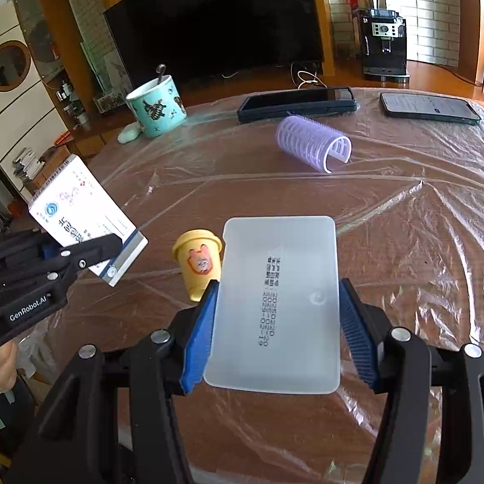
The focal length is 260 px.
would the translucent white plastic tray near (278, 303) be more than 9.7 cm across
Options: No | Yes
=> No
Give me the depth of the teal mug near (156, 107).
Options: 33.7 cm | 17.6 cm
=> 33.7 cm
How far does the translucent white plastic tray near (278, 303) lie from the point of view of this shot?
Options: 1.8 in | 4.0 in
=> 4.0 in
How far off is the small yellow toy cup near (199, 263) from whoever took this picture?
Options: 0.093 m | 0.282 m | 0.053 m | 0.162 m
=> 0.162 m
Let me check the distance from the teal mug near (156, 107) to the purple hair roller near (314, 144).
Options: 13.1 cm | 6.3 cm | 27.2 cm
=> 27.2 cm
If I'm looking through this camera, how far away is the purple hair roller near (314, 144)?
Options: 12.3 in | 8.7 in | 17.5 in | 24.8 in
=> 8.7 in
